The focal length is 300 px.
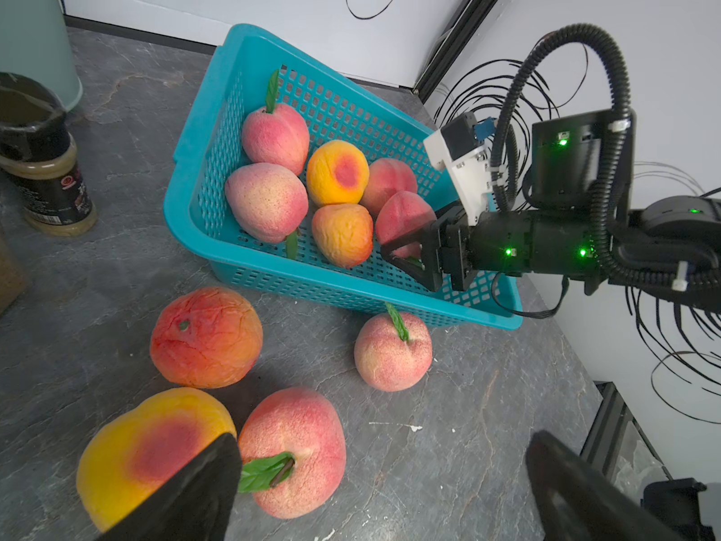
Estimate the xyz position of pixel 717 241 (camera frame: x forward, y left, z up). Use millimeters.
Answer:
(179, -232, 18)

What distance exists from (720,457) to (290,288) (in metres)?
0.759

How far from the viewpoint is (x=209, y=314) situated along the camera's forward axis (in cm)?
21.7

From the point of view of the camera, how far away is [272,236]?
29.7cm

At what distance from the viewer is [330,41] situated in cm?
56.0

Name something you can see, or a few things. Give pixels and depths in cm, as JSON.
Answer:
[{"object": "pink peach", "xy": [404, 215], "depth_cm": 33.1}, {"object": "spice jar", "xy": [42, 154], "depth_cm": 19.5}, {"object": "red-orange peach", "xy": [205, 337], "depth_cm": 21.1}]

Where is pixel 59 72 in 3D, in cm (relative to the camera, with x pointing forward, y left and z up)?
(26.3, 24.1, 14.9)

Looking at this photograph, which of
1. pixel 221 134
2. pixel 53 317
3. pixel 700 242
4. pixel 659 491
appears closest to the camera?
pixel 700 242

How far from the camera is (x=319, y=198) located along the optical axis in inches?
14.03

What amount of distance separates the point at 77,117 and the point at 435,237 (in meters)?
0.352

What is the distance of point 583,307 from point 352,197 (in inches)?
20.94

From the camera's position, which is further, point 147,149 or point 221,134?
point 147,149

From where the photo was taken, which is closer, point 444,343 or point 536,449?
point 536,449

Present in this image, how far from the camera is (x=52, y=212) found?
0.765 ft

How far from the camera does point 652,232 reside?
201mm

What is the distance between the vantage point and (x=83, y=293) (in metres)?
0.247

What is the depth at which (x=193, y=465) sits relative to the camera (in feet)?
0.263

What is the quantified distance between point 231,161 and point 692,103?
64.4 centimetres
